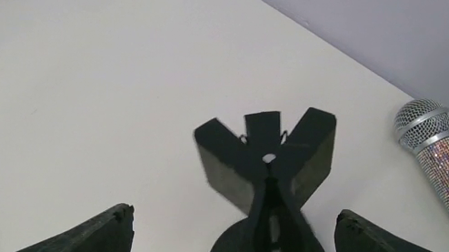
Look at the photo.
<question>how much do we shift the wrist sideways to center the fingers on the microphone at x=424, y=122
(a) left 7 inches (b) right 7 inches</question>
<answer>b</answer>
<question>How much more must the gripper move forward for its fingers to be level with the microphone?
(a) 3 inches (b) 6 inches (c) 20 inches (d) 11 inches</question>
<answer>b</answer>
